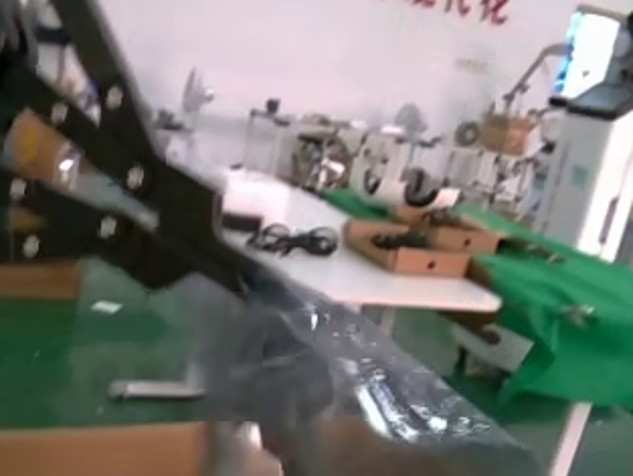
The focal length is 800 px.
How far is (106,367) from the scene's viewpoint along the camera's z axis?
2.715 m

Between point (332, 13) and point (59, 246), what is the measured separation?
276.48 inches

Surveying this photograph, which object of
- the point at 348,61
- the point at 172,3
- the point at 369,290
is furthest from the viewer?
the point at 348,61

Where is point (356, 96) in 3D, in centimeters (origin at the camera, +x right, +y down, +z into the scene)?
(34.4, -122.9, 720.4)

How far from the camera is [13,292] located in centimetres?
325.5

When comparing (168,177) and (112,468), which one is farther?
(112,468)

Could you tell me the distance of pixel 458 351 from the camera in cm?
354.0

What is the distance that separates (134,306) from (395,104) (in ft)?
14.664

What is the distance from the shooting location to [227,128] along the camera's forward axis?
6.807m

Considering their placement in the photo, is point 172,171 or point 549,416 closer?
point 172,171

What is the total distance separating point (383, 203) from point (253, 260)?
208.8 centimetres

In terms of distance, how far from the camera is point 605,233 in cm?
321.9

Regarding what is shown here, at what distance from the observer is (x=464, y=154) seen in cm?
678.9

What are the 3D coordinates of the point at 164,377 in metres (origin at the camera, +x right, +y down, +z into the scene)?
(-0.535, 0.491, 2.736)

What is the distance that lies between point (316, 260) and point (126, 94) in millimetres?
1471

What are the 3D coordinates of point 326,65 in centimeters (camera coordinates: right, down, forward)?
(7.5, -146.2, 704.9)

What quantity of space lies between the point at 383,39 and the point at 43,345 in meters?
5.126

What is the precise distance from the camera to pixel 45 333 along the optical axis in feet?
9.568

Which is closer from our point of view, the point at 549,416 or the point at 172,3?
the point at 549,416

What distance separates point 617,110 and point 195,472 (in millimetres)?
2970

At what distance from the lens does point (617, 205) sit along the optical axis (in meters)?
3.203

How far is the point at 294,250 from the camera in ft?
5.604

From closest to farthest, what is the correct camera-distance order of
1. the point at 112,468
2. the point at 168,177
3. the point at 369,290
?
the point at 168,177 < the point at 112,468 < the point at 369,290
